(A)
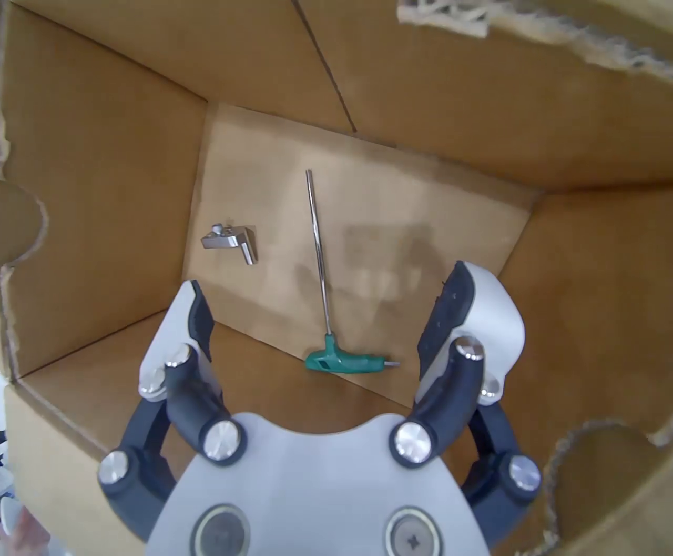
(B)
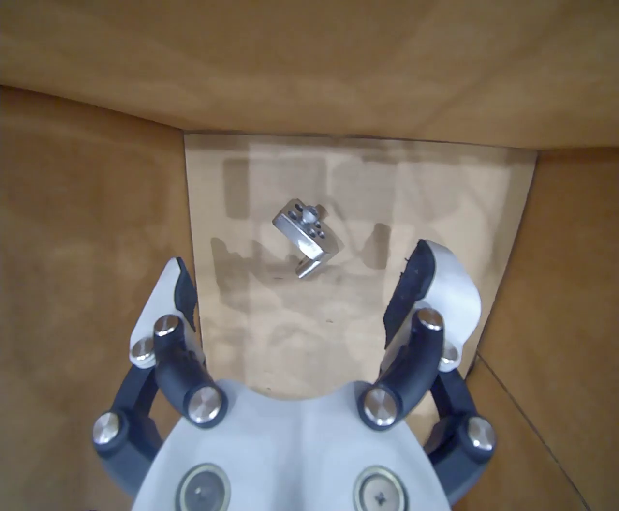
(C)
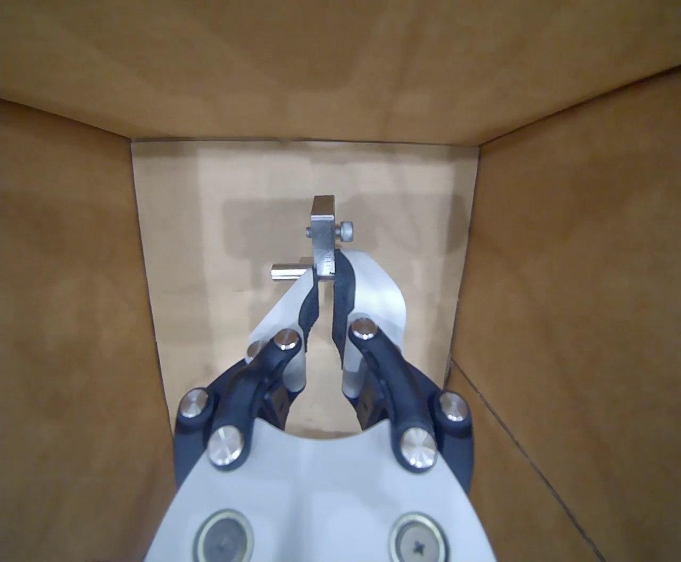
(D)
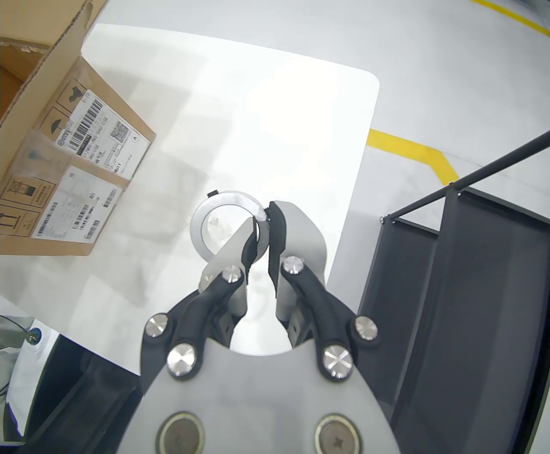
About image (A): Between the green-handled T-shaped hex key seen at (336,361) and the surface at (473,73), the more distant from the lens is the green-handled T-shaped hex key seen at (336,361).
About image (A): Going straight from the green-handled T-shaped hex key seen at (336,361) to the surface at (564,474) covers 17 centimeters.
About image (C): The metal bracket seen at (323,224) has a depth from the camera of 12 centimeters.
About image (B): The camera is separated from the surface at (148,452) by 6 centimeters.
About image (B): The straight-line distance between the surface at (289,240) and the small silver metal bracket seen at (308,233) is 4 centimeters.
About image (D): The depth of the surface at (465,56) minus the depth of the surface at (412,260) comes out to 25 centimeters.
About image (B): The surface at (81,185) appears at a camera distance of 9 centimeters.
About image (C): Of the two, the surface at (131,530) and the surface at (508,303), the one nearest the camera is the surface at (508,303).
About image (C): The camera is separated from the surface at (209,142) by 15 centimeters.
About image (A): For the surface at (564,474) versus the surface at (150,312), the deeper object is the surface at (150,312).
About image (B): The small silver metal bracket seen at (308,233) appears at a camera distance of 12 centimeters.
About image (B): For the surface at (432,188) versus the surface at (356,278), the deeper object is the surface at (356,278).
